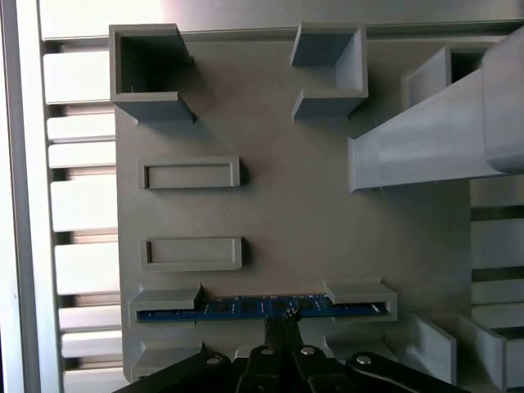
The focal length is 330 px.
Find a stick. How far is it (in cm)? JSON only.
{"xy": [237, 307], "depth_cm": 18.0}
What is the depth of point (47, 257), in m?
0.199
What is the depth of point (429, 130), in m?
0.103
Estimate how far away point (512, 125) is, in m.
0.066
